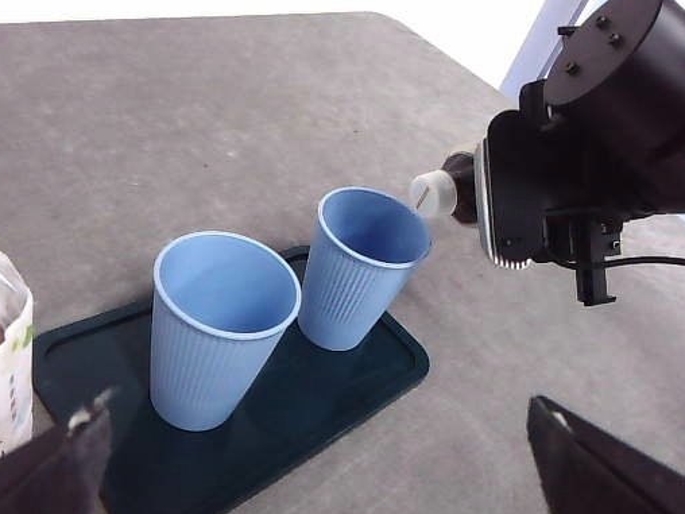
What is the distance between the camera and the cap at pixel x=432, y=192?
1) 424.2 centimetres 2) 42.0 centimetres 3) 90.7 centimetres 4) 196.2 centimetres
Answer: 2) 42.0 centimetres
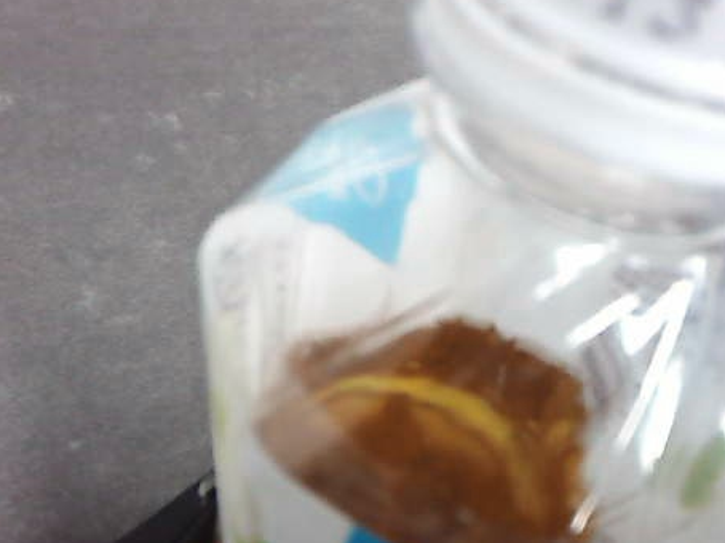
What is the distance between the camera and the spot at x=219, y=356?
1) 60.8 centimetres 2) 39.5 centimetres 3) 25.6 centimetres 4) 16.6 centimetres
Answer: 3) 25.6 centimetres
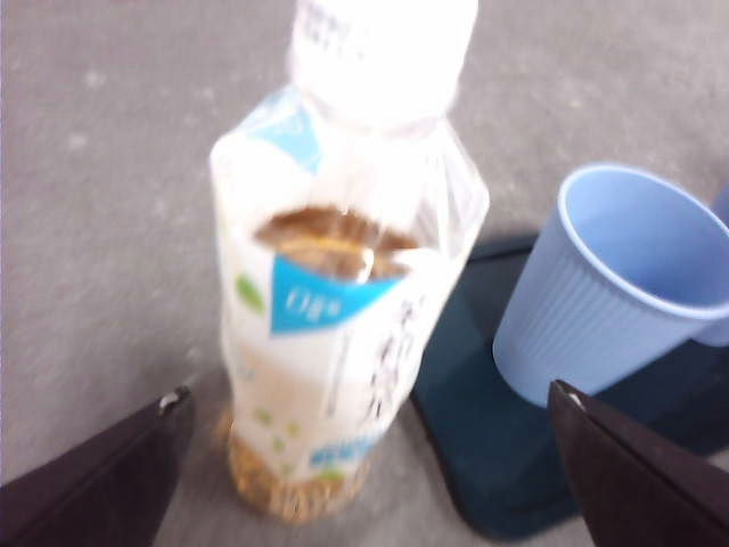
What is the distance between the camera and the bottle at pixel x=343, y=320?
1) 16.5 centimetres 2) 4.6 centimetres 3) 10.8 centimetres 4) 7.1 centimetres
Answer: 3) 10.8 centimetres
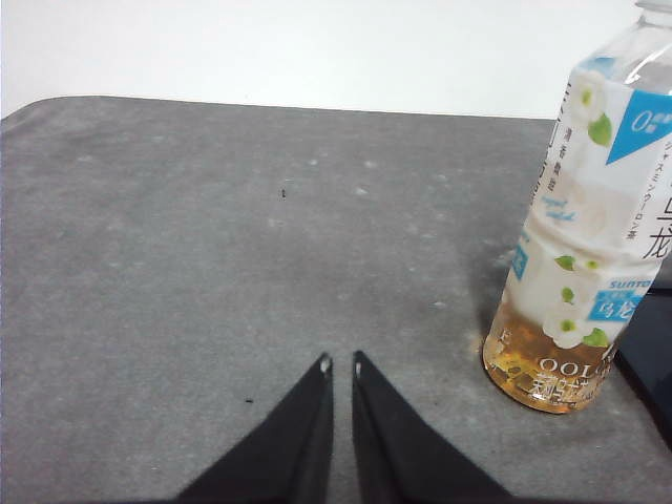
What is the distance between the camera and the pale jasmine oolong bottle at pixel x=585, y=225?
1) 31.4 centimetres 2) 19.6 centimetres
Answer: 2) 19.6 centimetres
